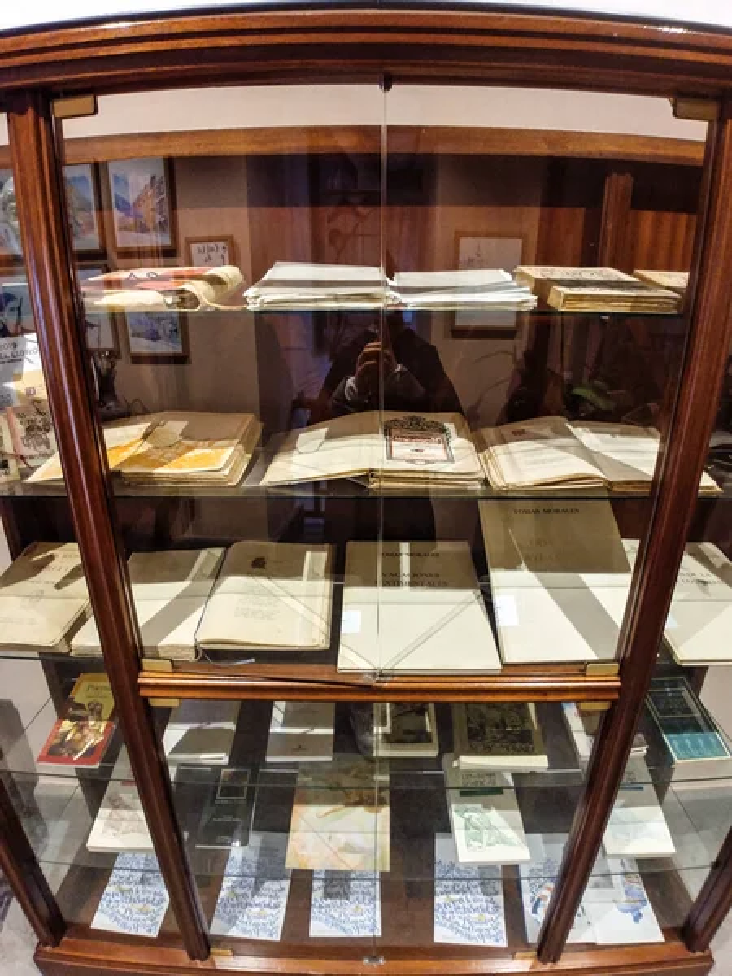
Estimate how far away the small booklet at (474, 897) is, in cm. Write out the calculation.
Edge pixels: (449, 834), (449, 944)
Real size ≈ 24.2 cm
Apparent size = 944 - 834 = 110 px
Focal length ≈ 580 px
Distance = focal length · real size / apparent size = 580 · 24.2 / 110 = 127.6 cm
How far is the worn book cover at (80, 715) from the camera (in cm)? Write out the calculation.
Edge pixels: (106, 674), (62, 766)
Real size ≈ 20.7 cm
Apparent size = √((106 - 62)² + (766 - 674)²) = 102 px
Distance = focal length · real size / apparent size = 580 · 20.7 / 102 = 117.7 cm
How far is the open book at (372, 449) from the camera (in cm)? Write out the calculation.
Edge pixels: (265, 471), (484, 471)
Real size ≈ 36.3 cm
Apparent size = 484 - 265 = 219 px
Distance = focal length · real size / apparent size = 580 · 36.3 / 219 = 96.1 cm
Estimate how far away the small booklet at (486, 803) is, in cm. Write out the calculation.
Edge pixels: (450, 754), (473, 865)
Real size ≈ 22.9 cm
Apparent size = √((473 - 450)² + (865 - 754)²) = 113 px
Distance = focal length · real size / apparent size = 580 · 22.9 / 113 = 117.5 cm
